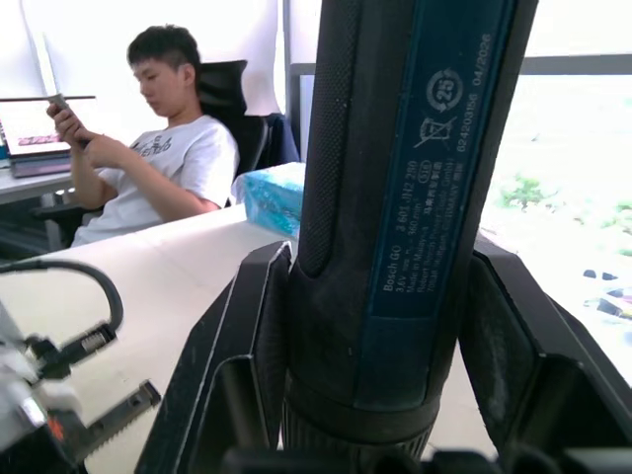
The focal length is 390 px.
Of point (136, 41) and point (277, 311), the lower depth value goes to point (277, 311).
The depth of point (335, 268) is 7 centimetres.
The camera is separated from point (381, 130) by 6 centimetres.
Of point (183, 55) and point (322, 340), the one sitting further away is point (183, 55).
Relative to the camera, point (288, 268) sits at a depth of 9 centimetres.
